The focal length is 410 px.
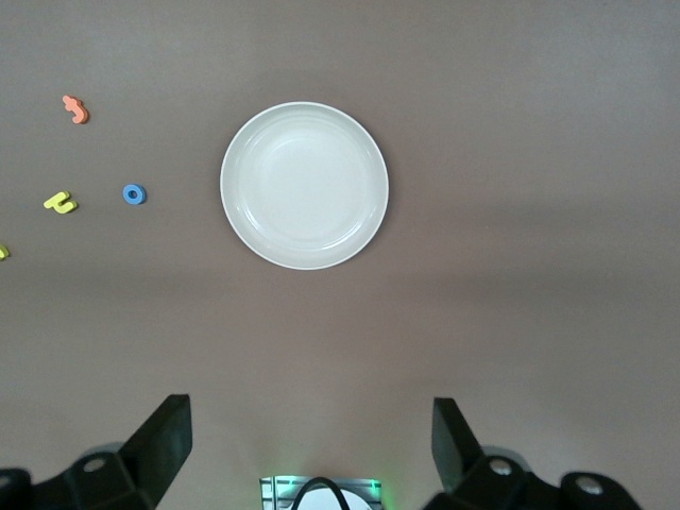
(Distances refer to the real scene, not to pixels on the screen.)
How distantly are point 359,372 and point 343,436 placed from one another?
12.0 cm

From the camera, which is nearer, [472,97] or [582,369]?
[472,97]

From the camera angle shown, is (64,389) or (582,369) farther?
(64,389)

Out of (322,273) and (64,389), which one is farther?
(64,389)

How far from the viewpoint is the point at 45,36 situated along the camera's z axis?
459mm

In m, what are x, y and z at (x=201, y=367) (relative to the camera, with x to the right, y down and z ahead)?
(-0.207, 0.162, 0.599)

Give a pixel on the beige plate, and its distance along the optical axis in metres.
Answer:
(305, 184), 0.502 metres

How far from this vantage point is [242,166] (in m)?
0.49

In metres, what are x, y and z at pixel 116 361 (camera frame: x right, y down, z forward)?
(-0.333, 0.155, 0.601)

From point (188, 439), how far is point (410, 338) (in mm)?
455

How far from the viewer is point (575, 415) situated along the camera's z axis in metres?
0.61

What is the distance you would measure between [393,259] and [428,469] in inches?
14.23

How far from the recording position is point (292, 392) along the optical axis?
2.001ft

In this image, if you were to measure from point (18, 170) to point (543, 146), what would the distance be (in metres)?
0.65

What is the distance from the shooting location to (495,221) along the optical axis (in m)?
0.52

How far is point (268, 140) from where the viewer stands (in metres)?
0.48

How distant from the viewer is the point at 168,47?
0.46 m

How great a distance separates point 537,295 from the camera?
54.6cm
